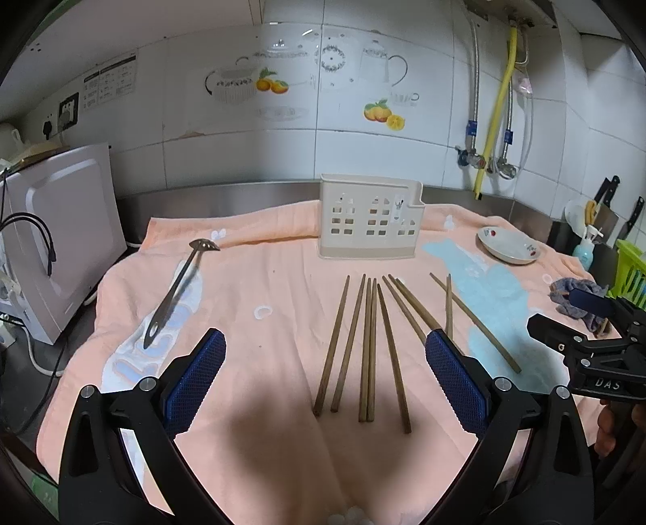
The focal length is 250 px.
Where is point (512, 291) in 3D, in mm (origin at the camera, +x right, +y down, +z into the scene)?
(355, 58, 371)

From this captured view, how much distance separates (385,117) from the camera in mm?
466

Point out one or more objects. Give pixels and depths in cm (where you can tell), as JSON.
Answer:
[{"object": "green rack", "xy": [630, 275]}, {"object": "peach towel", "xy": [263, 283], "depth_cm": 36.7}, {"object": "white appliance", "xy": [61, 226]}, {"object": "beige plastic utensil holder", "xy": [370, 222], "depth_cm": 41.9}, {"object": "metal slotted spoon", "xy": [166, 301], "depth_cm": 29.3}]

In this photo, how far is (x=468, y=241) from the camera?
554 mm

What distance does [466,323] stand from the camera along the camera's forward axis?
0.998 feet

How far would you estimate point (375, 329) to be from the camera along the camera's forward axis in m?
0.295

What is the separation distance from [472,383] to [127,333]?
0.347 metres

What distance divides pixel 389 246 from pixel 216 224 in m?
0.349

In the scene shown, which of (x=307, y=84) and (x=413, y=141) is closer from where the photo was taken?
(x=307, y=84)

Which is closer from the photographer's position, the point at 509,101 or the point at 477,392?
the point at 477,392

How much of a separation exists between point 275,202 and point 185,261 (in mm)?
216

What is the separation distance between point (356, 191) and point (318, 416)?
1.061 feet

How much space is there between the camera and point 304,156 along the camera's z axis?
1.584ft

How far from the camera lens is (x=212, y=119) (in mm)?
404

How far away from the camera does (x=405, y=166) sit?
532 mm

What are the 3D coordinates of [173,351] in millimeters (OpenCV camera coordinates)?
(-171, 103, 230)

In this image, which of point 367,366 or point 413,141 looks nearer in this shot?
point 367,366

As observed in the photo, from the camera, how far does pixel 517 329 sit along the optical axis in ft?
0.934
